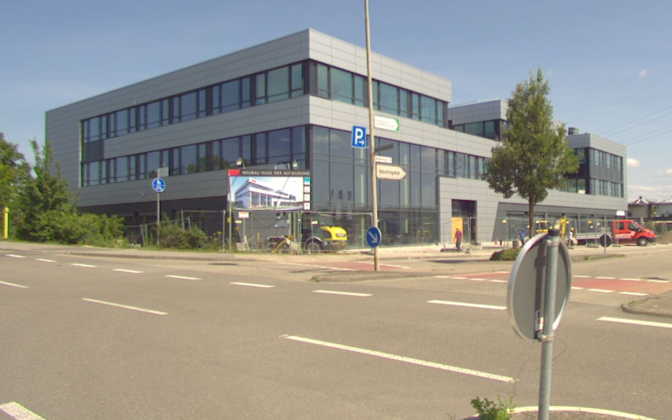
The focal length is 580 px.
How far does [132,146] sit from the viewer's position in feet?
180

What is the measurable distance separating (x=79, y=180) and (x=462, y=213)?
39078 mm

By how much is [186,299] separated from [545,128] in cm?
1484

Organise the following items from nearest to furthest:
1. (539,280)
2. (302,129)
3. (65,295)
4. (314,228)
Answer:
(65,295) → (539,280) → (314,228) → (302,129)

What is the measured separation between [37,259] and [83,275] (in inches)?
324

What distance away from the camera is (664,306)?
27.3 feet

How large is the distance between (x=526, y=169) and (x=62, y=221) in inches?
986

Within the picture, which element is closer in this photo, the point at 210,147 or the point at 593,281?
the point at 593,281

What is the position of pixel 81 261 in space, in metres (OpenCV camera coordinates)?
(-9.84, 1.95, 23.87)

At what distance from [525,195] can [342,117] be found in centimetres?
2159

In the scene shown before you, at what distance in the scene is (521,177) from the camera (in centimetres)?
2105

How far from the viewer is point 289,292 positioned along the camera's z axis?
12.4m

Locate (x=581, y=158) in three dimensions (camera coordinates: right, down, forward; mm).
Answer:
(9253, -1892, 20799)

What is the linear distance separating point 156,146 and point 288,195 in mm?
27426

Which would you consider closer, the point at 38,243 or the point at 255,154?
the point at 38,243

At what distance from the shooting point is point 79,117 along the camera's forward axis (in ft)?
205

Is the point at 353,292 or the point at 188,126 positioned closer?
the point at 353,292

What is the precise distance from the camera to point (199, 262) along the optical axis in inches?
944

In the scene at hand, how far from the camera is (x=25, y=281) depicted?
628 inches

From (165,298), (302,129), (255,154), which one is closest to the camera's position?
(165,298)

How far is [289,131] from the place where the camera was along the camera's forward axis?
133 ft

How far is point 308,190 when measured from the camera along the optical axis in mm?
28598

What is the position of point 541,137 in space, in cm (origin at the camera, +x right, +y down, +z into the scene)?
(755, -258, 2042)
